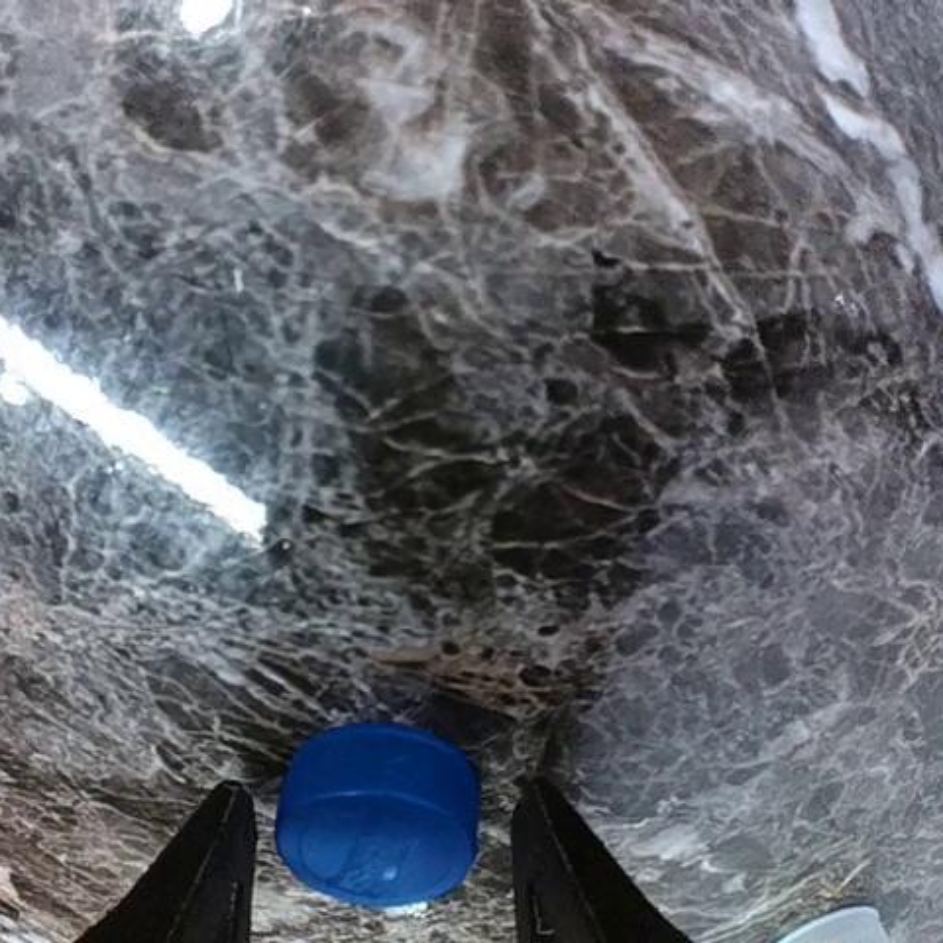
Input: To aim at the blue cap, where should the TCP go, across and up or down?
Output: Left by 1mm / up by 13mm.
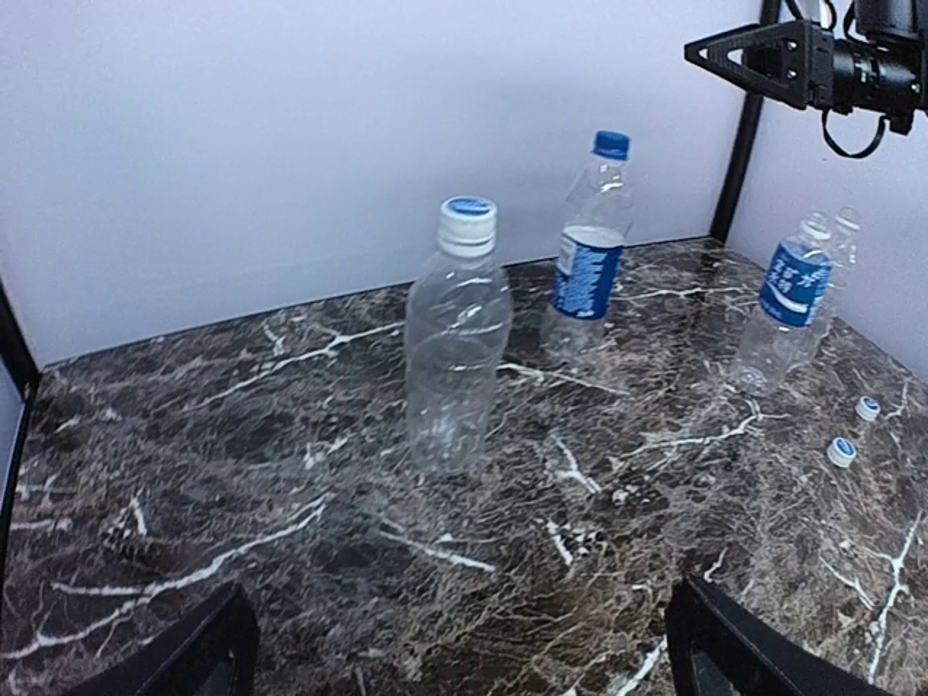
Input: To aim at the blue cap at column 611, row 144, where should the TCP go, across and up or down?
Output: Right by 127mm / up by 91mm.
